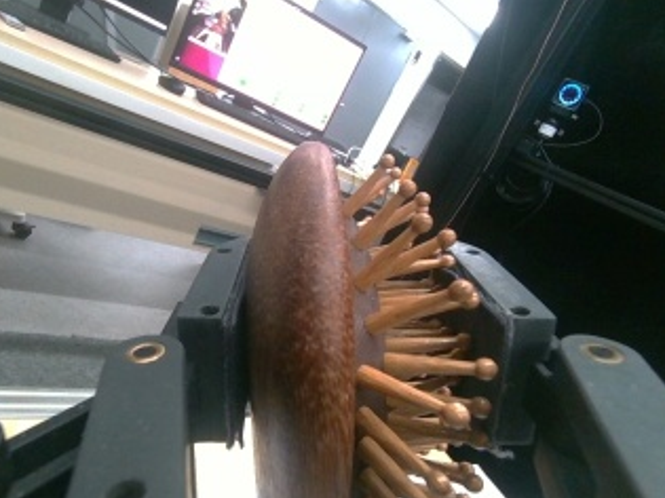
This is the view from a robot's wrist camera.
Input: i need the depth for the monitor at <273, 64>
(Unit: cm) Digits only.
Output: 158.3
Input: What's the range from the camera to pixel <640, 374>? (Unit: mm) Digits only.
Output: 70
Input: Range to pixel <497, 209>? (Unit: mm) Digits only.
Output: 1437
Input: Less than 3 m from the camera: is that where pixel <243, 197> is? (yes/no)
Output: Yes
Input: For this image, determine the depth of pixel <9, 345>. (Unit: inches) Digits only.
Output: 44.8
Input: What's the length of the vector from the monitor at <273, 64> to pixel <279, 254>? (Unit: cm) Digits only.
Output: 164.6
